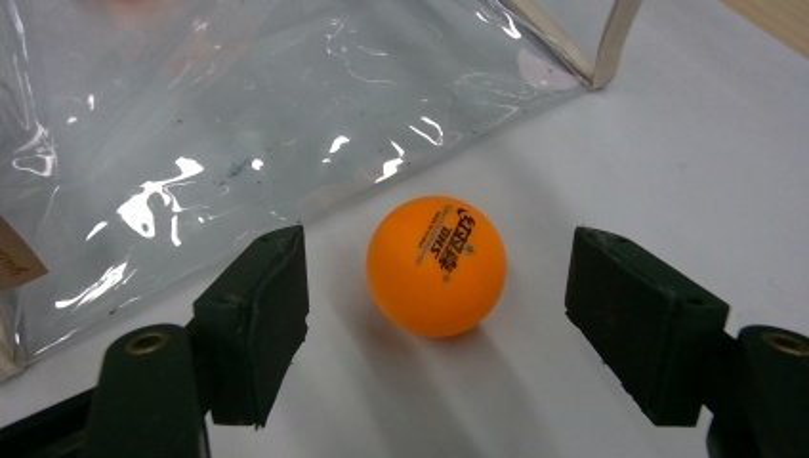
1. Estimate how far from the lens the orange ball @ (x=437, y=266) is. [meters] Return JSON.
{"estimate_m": 0.101}
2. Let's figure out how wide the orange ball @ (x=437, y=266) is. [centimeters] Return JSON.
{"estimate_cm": 3.7}
